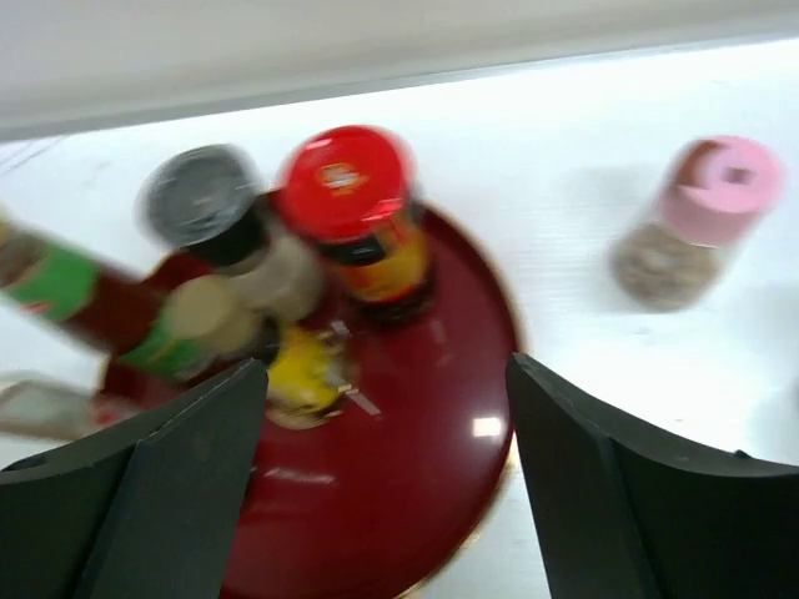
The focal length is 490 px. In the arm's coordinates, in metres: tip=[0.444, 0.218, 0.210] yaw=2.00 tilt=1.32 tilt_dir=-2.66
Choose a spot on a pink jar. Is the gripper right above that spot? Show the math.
Pink jar: pixel (725, 181)
Going straight down, the gripper lands at: (449, 454)
Error right in the image ≈ 0.153 m
Error up in the image ≈ 0.108 m
Image right, in the arm's axes = (cos(yaw), sin(yaw)) = (cos(2.00), sin(2.00)) = (-0.416, 0.909)
Image up, in the arm's axes = (-sin(yaw), cos(yaw)) = (-0.909, -0.416)
Move = error right · image right + error up · image up = 0.153 · (-0.416, 0.909) + 0.108 · (-0.909, -0.416) = (-0.162, 0.094) m
New position = tip + move = (0.444, 0.218) + (-0.162, 0.094) = (0.282, 0.312) m
Length of the move = √((-0.162)² + 0.094²) = 0.187 m
Lined up (within 0.02 m)? 0.187 ≥ 0.02, so no
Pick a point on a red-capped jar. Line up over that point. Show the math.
Red-capped jar: pixel (347, 199)
Going straight down, the gripper lands at: (449, 454)
Error right in the image ≈ -0.028 m
Error up in the image ≈ 0.099 m
Image right, in the arm's axes = (cos(yaw), sin(yaw)) = (cos(2.00), sin(2.00)) = (-0.416, 0.909)
Image up, in the arm's axes = (-sin(yaw), cos(yaw)) = (-0.909, -0.416)
Move = error right · image right + error up · image up = -0.028 · (-0.416, 0.909) + 0.099 · (-0.909, -0.416) = (-0.078, -0.067) m
New position = tip + move = (0.444, 0.218) + (-0.078, -0.067) = (0.366, 0.151) m
Length of the move = √((-0.078)² + (-0.067)²) = 0.103 m
Lined up before moving (within 0.02 m)? 0.103 ≥ 0.02, so no
